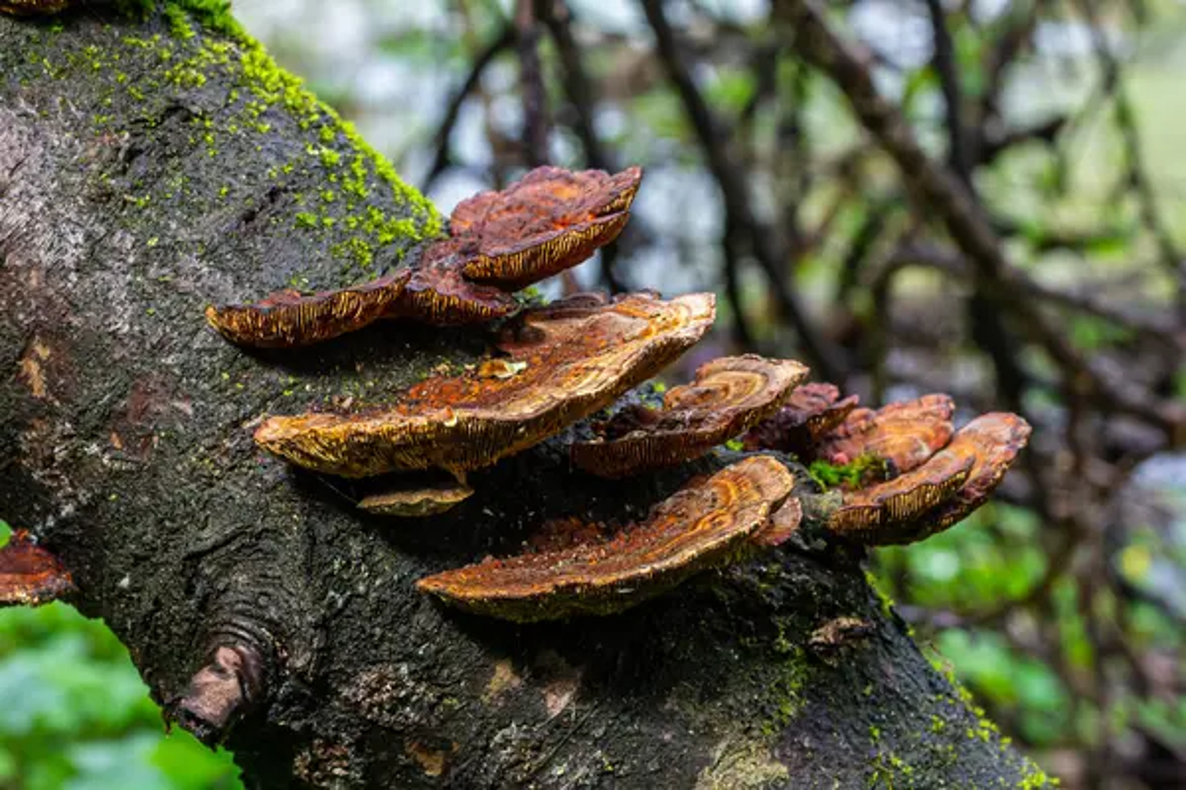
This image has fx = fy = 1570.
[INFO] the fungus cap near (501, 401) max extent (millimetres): 84
